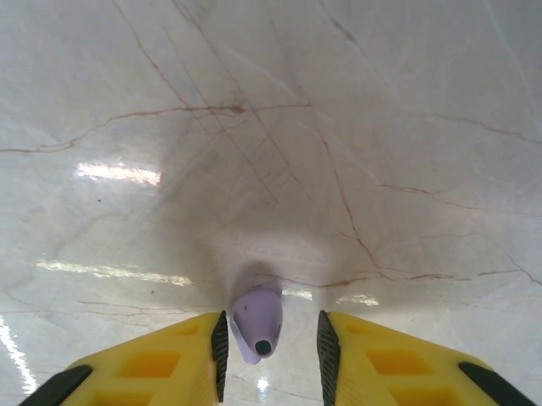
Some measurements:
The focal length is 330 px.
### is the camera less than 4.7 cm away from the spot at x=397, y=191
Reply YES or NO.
NO

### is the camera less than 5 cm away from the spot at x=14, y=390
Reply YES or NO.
NO

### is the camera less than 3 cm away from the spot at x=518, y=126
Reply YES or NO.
NO

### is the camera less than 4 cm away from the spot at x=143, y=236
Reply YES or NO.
NO

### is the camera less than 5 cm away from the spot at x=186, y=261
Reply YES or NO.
NO

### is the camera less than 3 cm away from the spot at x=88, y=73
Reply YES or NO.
NO

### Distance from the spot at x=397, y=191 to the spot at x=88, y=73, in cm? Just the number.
6.7

